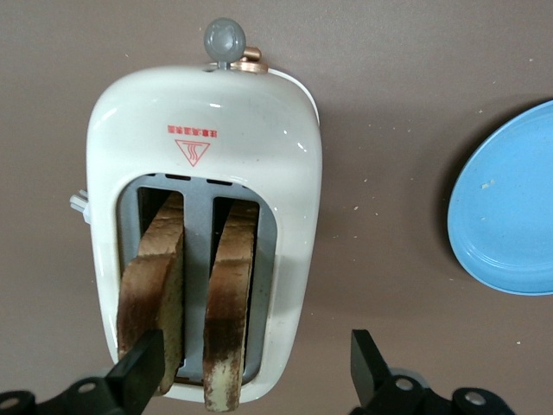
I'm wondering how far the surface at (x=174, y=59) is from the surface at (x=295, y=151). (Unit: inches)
around 8 inches
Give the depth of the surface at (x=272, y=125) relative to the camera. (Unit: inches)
around 6 inches
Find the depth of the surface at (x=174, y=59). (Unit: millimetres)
around 297 millimetres
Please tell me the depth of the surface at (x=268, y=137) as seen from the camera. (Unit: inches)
around 6 inches
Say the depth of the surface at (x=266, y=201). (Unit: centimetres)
around 17 centimetres
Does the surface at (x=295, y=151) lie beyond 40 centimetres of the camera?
no
